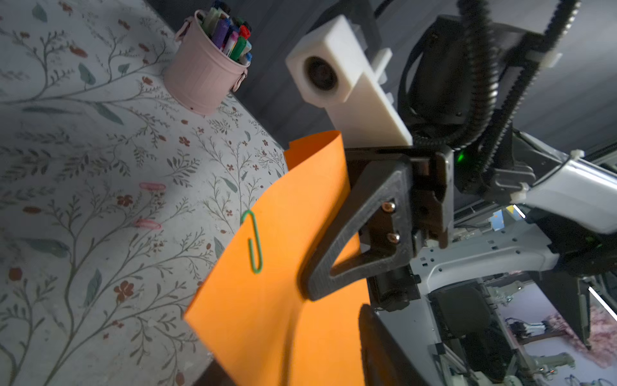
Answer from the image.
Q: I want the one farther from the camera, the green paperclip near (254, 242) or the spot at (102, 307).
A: the spot at (102, 307)
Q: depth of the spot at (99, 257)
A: about 20 cm
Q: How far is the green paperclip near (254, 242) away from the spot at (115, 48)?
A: about 42 cm
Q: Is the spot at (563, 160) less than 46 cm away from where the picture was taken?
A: yes
